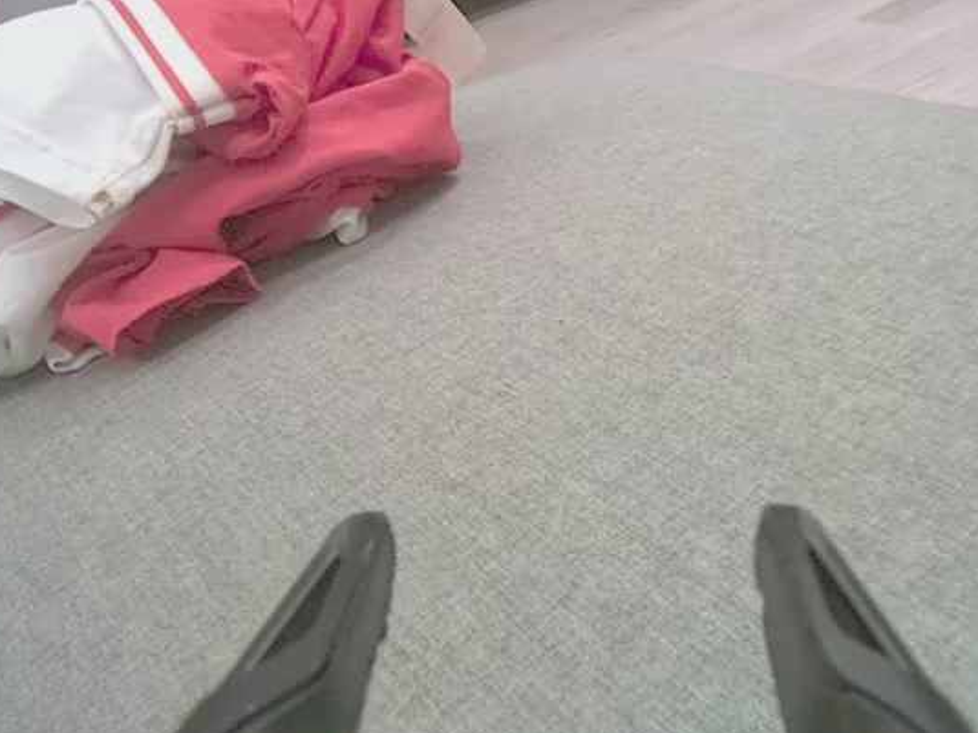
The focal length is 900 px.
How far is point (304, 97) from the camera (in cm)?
29.4
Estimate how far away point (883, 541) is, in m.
0.17
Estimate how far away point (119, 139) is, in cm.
27.3
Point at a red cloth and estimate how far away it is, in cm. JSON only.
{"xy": [344, 134], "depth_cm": 30.7}
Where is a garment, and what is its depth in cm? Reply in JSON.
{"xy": [125, 143], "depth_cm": 27.3}
